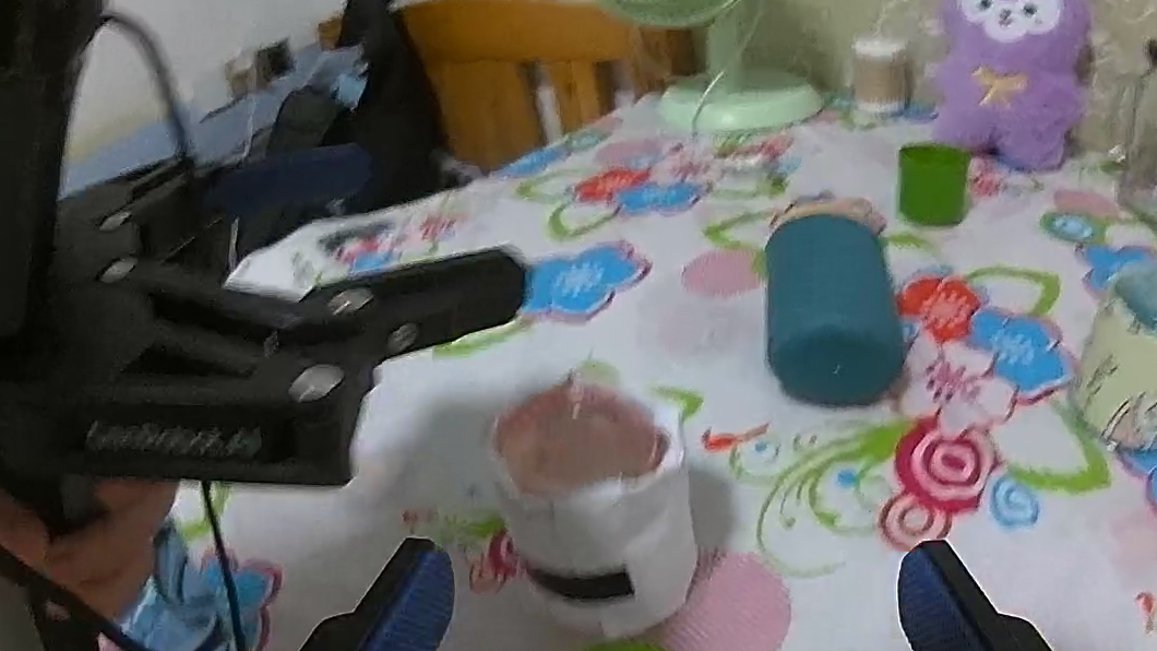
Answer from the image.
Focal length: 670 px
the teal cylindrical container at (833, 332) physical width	6 cm.
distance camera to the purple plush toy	46 cm.
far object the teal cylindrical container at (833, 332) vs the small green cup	The small green cup.
